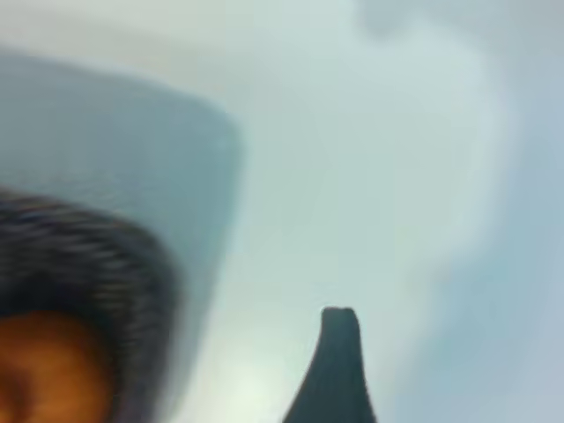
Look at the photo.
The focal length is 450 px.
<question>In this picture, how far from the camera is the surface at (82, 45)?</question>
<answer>268 millimetres.</answer>
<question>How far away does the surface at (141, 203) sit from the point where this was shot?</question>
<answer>271 millimetres.</answer>
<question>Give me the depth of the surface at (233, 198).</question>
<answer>271 millimetres.</answer>
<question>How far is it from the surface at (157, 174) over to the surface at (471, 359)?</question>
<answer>220 millimetres.</answer>
